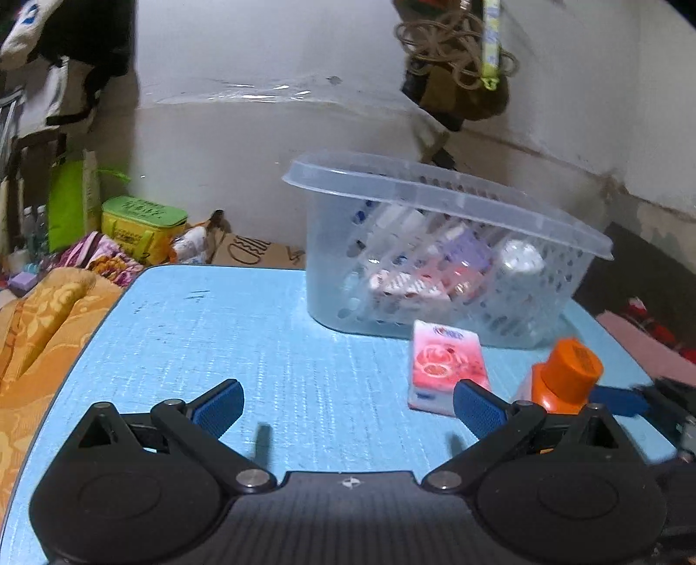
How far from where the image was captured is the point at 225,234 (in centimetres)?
95.1

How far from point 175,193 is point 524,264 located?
99.6 cm

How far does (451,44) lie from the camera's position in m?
0.527

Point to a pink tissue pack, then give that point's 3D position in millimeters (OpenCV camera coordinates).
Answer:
[444,365], at (62, 37, 199)

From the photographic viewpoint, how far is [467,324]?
0.838ft

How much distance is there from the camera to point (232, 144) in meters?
0.818

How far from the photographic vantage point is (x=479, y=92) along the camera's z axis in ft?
1.912

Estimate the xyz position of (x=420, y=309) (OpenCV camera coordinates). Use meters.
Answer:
(0.056, 0.001, 0.246)

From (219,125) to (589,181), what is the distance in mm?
1297

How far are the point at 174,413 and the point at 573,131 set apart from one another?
4.287ft

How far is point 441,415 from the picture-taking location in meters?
0.198

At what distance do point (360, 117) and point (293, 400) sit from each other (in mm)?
868

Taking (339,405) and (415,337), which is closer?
(339,405)

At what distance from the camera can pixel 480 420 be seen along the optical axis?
0.114 metres

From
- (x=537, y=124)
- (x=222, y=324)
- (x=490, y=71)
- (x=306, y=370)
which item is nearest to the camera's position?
(x=306, y=370)

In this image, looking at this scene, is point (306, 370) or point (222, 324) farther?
point (222, 324)

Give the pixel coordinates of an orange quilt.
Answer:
[39,322]

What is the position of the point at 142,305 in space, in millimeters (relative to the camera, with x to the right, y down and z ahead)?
(-183, -3, 248)

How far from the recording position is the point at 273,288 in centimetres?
30.4
